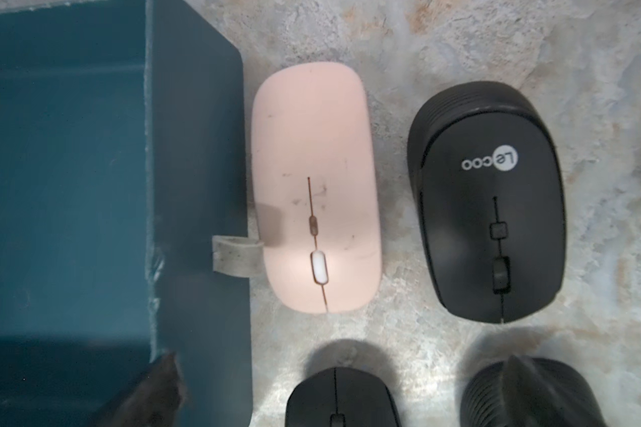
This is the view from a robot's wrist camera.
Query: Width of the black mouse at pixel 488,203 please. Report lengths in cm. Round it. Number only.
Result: 6
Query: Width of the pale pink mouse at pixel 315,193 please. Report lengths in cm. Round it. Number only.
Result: 6
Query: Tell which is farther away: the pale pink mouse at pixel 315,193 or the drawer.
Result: drawer
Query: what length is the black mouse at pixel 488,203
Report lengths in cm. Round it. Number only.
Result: 10
